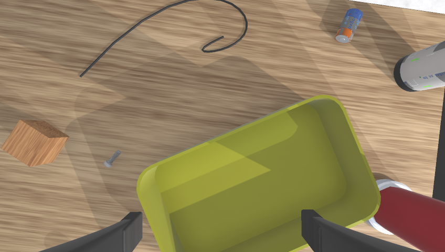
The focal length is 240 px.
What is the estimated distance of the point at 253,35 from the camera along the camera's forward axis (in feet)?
1.366

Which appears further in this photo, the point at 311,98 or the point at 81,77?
the point at 81,77

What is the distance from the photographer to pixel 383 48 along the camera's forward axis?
42.2 centimetres

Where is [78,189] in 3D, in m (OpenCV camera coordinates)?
(-0.244, 0.108, 0.405)

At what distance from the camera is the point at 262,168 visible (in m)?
0.411

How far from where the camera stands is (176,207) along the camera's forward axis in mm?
406

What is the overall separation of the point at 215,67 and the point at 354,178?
0.293 m

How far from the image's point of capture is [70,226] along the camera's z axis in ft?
1.325

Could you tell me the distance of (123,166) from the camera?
0.408 meters

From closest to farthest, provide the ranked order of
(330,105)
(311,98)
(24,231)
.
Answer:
(311,98), (330,105), (24,231)

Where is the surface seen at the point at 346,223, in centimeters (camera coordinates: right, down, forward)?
(17.7, 13.9, 33.9)

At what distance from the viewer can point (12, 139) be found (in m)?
0.353

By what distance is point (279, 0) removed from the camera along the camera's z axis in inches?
16.48

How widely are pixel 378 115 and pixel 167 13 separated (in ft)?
1.353

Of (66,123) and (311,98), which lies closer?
(311,98)

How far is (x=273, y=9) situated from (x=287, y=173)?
288 millimetres

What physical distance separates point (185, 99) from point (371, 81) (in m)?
0.329
